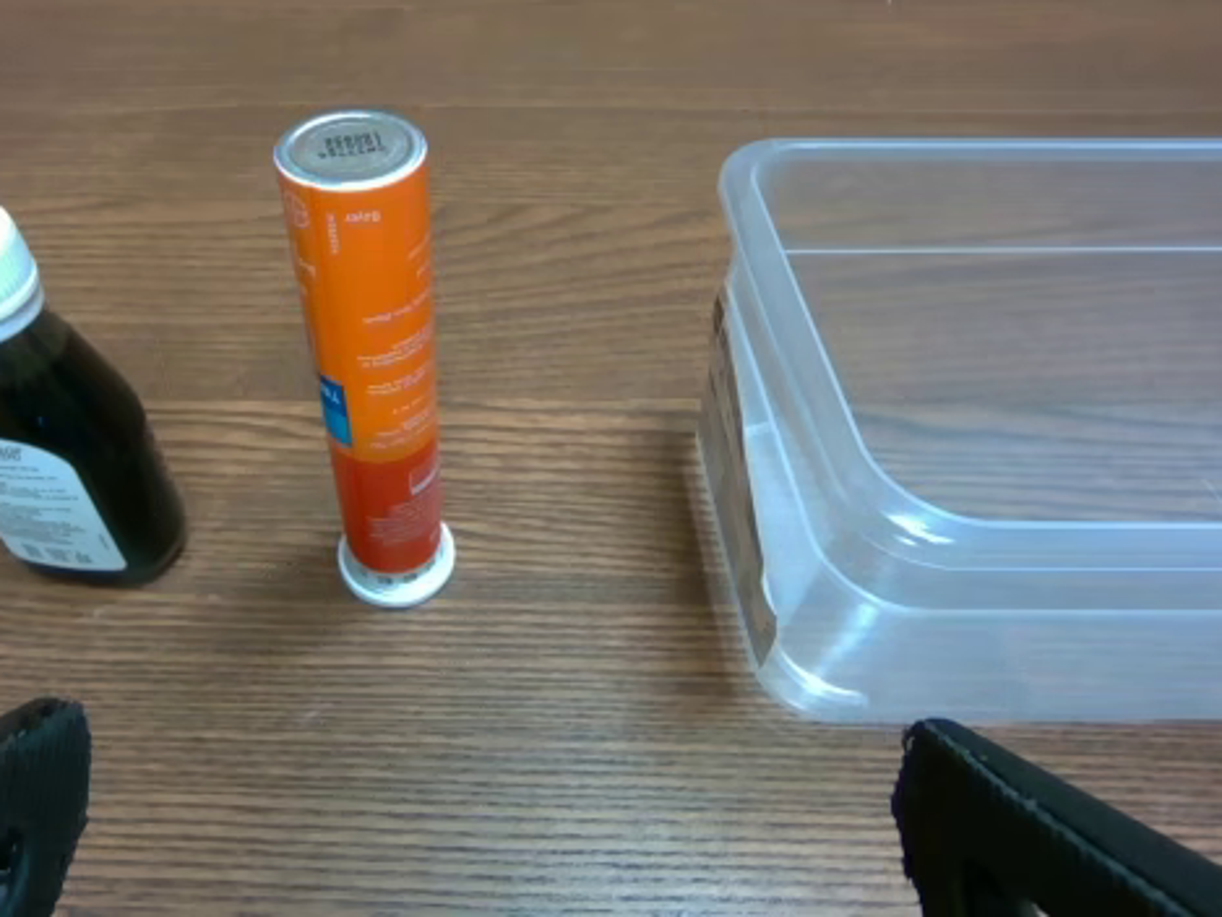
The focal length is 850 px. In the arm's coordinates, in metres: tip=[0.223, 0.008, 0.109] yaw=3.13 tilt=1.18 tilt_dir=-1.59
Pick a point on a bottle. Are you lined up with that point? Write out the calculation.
Bottle: pixel (19, 407)
Where the gripper would land, going straight down: below the picture
Gap right in the picture ≈ -0.106 m
Gap up in the picture ≈ 0.097 m
Picture right, in the arm's axes = (cos(yaw), sin(yaw)) = (cos(3.13), sin(3.13)) = (-1.000, 0.012)
Picture up, in the arm's axes = (-sin(yaw), cos(yaw)) = (-0.012, -1.000)
Move = gap right × picture right + gap up × picture up = -0.106 × (-1.000, 0.012) + 0.097 × (-0.012, -1.000) = (0.105, -0.098) m
Goal = tip + move = (0.223, 0.008) + (0.105, -0.098) = (0.328, -0.090) m
Length of the move = √(0.105² + (-0.098)²) = 0.144 m
Lined up (within 0.02 m)? 0.144 ≥ 0.02, so no
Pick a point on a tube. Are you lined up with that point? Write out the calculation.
Tube: pixel (371, 345)
Where the gripper would land, going straight down: below the picture
Gap right in the picture ≈ -0.023 m
Gap up in the picture ≈ 0.091 m
Picture right, in the arm's axes = (cos(yaw), sin(yaw)) = (cos(3.13), sin(3.13)) = (-1.000, 0.012)
Picture up, in the arm's axes = (-sin(yaw), cos(yaw)) = (-0.012, -1.000)
Move = gap right × picture right + gap up × picture up = -0.023 × (-1.000, 0.012) + 0.091 × (-0.012, -1.000) = (0.022, -0.091) m
Goal = tip + move = (0.223, 0.008) + (0.022, -0.091) = (0.245, -0.083) m
Length of the move = √(0.022² + (-0.091)²) = 0.094 m
Lined up (within 0.02 m)? 0.094 ≥ 0.02, so no
